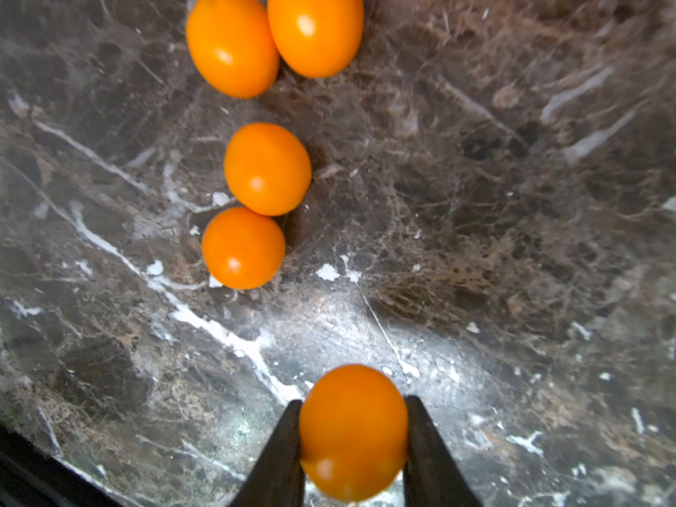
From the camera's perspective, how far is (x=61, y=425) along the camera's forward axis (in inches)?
8.68

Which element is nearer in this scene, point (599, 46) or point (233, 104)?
point (599, 46)

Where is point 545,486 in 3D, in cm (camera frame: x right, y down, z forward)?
(9.3, 9.7, 12.1)

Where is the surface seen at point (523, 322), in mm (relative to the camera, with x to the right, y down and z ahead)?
(76, 26, 112)

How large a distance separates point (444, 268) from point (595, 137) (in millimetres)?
68

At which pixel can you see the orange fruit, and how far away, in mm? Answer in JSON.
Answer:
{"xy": [352, 433], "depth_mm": 72}

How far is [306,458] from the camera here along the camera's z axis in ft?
0.248

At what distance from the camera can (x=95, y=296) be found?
0.184 metres

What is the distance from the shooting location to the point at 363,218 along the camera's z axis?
12.5cm

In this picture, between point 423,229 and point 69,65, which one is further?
point 69,65

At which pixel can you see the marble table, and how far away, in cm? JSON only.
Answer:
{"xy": [565, 219], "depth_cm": 10.2}

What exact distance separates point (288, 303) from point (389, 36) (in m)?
0.116

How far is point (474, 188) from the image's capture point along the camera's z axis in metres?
0.109

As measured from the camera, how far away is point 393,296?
0.416 feet

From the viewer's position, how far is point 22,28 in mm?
162

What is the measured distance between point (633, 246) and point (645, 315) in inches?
0.98

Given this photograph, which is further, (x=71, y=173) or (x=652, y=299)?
(x=71, y=173)

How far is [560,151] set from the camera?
98 mm

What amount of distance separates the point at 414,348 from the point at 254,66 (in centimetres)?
12.5
